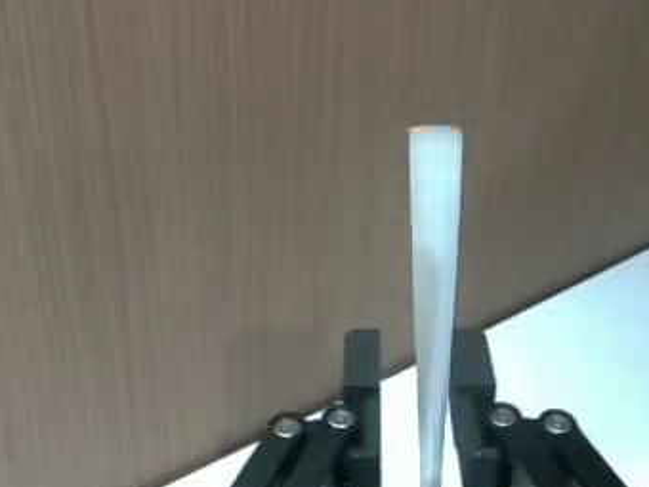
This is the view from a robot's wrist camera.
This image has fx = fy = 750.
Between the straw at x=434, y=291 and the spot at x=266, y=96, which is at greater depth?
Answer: the spot at x=266, y=96
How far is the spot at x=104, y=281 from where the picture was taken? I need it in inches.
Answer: 13.4 in
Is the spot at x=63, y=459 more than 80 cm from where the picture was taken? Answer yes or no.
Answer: no
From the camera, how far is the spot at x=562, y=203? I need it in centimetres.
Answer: 54.4 cm
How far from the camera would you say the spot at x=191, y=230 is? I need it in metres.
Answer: 0.358 m
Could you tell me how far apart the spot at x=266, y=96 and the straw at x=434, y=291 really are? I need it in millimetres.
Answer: 221 mm
